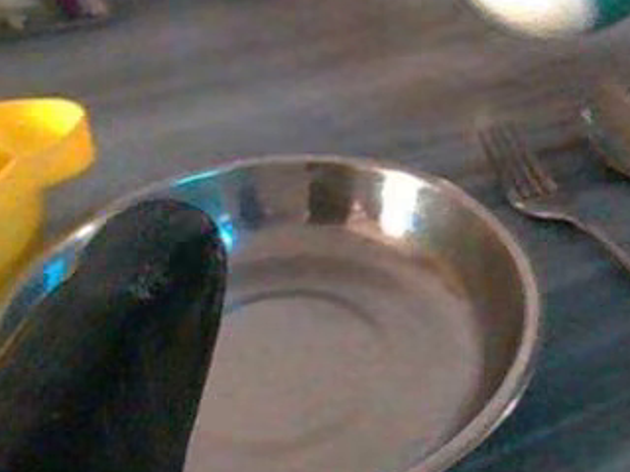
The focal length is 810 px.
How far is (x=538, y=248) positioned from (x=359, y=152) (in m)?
0.103

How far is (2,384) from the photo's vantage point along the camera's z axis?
0.068 m

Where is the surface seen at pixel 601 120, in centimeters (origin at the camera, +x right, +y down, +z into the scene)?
(12.4, -5.0, 33.4)

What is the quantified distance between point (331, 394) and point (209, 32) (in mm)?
309

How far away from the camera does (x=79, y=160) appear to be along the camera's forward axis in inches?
11.15

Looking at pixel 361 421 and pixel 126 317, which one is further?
pixel 361 421

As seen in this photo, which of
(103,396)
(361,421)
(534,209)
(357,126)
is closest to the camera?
(103,396)

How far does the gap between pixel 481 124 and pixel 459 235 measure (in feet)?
0.397

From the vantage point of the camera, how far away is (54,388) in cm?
6.7

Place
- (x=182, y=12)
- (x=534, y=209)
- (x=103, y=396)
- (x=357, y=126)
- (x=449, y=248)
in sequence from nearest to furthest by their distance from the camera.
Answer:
(x=103, y=396), (x=449, y=248), (x=534, y=209), (x=357, y=126), (x=182, y=12)

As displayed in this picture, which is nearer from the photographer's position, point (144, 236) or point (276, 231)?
point (144, 236)

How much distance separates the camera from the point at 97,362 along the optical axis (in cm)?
7.0

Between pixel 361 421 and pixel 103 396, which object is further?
pixel 361 421

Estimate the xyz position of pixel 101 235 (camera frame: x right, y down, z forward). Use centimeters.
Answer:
(-2.3, 0.0, 9.0)

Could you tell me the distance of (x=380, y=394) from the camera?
237 millimetres

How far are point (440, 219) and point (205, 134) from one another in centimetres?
15.4

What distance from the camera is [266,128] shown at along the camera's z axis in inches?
15.12

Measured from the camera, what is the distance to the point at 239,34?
19.14 inches

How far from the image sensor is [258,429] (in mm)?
234

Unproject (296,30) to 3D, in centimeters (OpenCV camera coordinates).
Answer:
(-1.1, -12.4, 48.2)

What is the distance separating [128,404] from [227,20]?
18.08 inches

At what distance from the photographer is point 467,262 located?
0.259 metres

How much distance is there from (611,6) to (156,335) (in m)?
0.203
